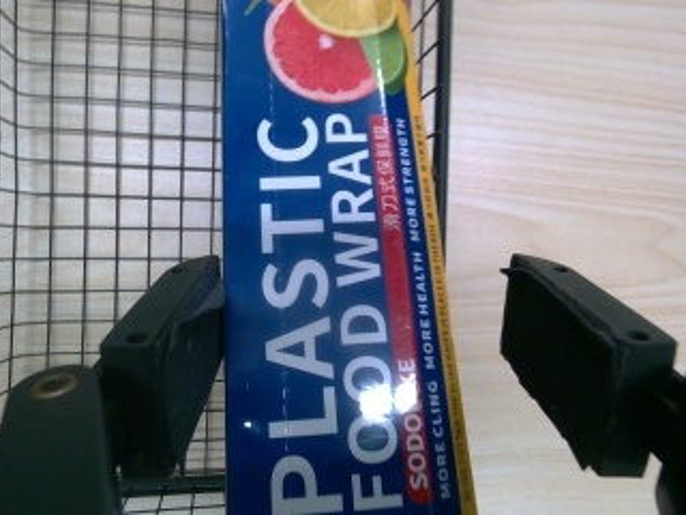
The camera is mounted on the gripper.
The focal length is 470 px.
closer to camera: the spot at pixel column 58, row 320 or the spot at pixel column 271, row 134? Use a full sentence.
Looking at the spot at pixel column 58, row 320 and the spot at pixel column 271, row 134, the camera sits closer to the spot at pixel column 271, row 134.
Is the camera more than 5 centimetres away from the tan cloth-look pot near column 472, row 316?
I can't spot any tan cloth-look pot.
